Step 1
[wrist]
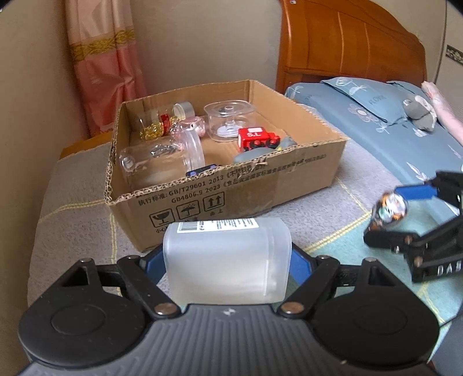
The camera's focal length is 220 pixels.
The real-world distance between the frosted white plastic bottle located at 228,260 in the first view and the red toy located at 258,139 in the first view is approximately 19 centimeters.
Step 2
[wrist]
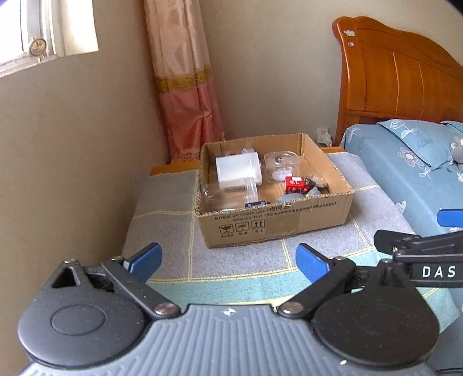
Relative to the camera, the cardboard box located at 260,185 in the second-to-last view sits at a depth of 20 centimeters.
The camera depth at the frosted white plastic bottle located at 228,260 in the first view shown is 11 centimeters.
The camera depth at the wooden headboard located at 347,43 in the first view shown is 85 centimeters.
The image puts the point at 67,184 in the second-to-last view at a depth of 26 centimeters.
